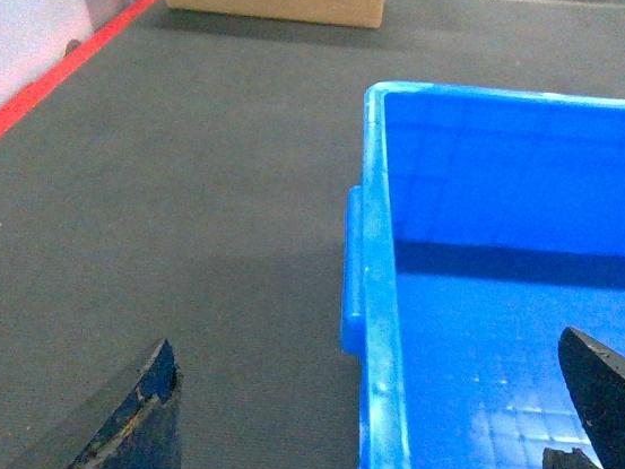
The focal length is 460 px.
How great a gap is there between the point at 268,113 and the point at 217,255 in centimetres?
31.8

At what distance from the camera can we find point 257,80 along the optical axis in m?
0.792

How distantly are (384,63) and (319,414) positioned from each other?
72.8 centimetres

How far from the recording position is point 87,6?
90.1cm

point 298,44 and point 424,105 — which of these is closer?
point 424,105

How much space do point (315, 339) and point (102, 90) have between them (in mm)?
583

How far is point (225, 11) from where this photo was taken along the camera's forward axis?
979 millimetres

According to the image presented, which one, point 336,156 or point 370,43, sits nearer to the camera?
point 336,156

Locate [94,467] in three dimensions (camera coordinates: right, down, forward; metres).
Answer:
(-0.034, 0.036, 0.071)

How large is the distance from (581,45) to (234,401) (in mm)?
1120

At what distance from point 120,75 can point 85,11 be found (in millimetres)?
217

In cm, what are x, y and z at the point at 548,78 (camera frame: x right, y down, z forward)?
(45.6, -30.2, 87.2)

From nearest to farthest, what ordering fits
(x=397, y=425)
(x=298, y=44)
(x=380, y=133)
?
(x=397, y=425)
(x=380, y=133)
(x=298, y=44)

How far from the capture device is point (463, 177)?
1.301 feet

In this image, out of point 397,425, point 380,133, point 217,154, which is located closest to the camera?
point 397,425

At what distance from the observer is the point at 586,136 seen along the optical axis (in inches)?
14.26

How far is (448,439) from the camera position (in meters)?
0.320

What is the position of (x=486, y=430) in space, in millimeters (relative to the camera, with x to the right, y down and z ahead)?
(128, 144, 326)

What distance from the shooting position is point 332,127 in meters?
0.680

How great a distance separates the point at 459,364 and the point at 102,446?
0.339 m

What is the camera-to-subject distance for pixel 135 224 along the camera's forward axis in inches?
19.59

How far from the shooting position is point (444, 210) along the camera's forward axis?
0.424 metres
